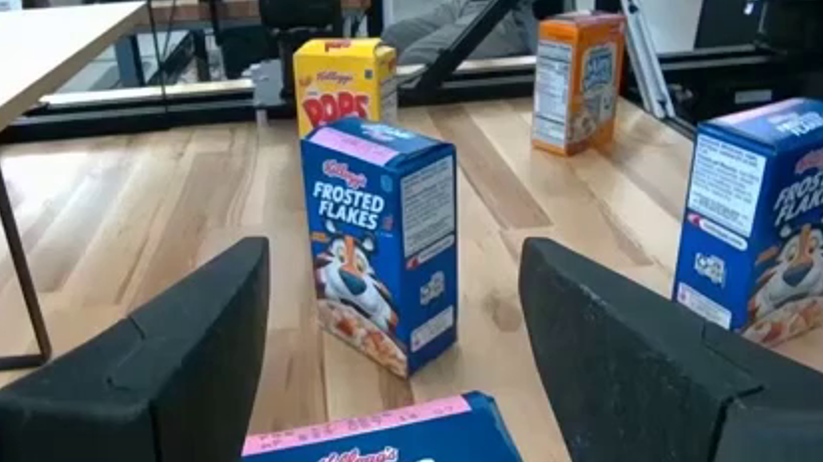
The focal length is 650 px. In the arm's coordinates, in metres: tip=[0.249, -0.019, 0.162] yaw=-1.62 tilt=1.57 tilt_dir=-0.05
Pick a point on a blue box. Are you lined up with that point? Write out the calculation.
Blue box: at (391, 461)
Where the gripper would land if it went straight down: below the picture
Offset right in the picture ≈ -0.005 m
Offset up in the picture ≈ 0.011 m
Picture right, in the arm's axes = (cos(yaw), sin(yaw)) = (cos(-1.62), sin(-1.62)) = (-0.049, -0.999)
Picture up, in the arm's axes = (-sin(yaw), cos(yaw)) = (0.999, -0.049)
Move = offset right × picture right + offset up × picture up = -0.005 × (-0.049, -0.999) + 0.011 × (0.999, -0.049) = (0.011, 0.004) m
New position = tip + move = (0.249, -0.019) + (0.011, 0.004) = (0.260, -0.015) m
Length of the move = √(0.011² + 0.004²) = 0.012 m
Lined up (within 0.02 m)? 0.012 < 0.02, so yes
